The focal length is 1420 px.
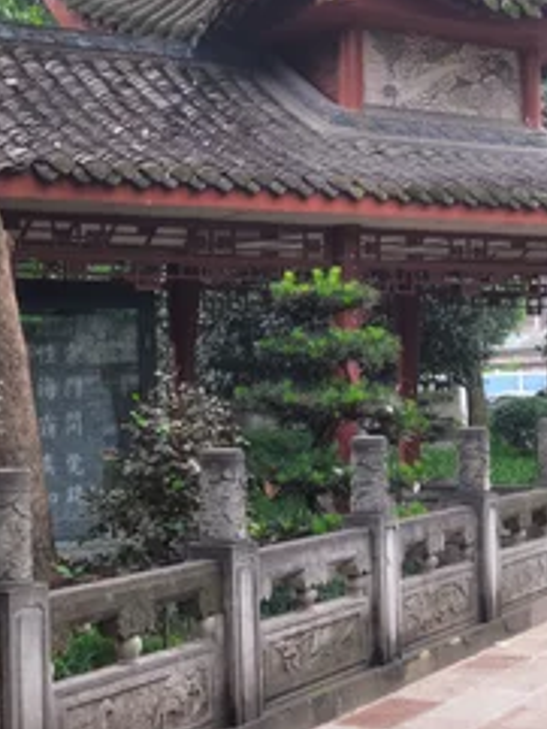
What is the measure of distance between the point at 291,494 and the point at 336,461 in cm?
32

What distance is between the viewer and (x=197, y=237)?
10.3 meters

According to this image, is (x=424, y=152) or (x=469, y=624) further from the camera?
(x=424, y=152)

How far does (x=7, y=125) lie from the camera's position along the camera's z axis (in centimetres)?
906

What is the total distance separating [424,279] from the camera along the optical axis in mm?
11415

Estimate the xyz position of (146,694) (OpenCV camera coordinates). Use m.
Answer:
(-0.49, 1.27, 5.51)

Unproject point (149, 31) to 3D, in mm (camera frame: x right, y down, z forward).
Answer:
(-1127, -3036, 13015)

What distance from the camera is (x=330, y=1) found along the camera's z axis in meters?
11.1

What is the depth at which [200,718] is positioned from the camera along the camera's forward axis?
231 inches

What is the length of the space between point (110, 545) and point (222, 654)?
2212 mm

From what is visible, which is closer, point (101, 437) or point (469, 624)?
point (469, 624)

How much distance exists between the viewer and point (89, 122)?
9.58m

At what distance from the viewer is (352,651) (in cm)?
703

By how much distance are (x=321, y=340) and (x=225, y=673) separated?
2.53 metres

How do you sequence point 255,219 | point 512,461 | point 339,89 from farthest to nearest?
point 512,461 > point 339,89 > point 255,219

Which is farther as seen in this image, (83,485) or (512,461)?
(512,461)

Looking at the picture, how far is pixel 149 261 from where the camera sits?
33.0 feet

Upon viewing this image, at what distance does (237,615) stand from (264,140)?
201 inches

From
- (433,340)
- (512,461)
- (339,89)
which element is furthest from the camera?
(512,461)

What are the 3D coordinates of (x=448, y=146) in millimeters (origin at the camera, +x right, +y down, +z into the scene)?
(1467, -1818, 11805)

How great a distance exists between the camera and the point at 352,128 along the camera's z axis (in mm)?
11340

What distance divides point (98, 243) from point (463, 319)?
7.02 meters

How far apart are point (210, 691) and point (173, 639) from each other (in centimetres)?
110
